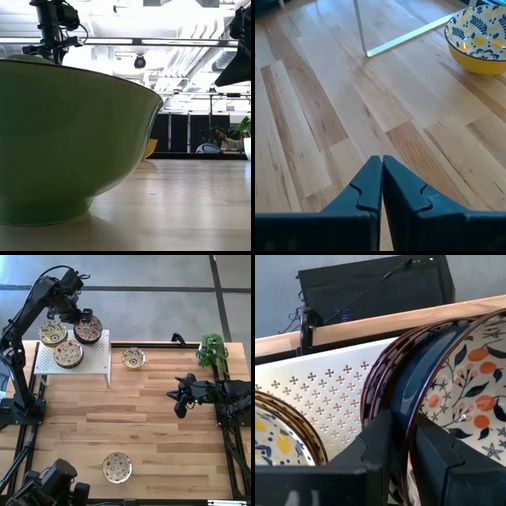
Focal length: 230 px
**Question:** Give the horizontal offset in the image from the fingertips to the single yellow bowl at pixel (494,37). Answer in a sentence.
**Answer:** With respect to the gripper tips, the lateral displacement of the single yellow bowl at pixel (494,37) is 187 millimeters to the right.

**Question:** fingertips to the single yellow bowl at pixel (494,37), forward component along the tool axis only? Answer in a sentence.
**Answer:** In the pointing direction, the distance still to close between the jaws and the single yellow bowl at pixel (494,37) is 266 millimeters.

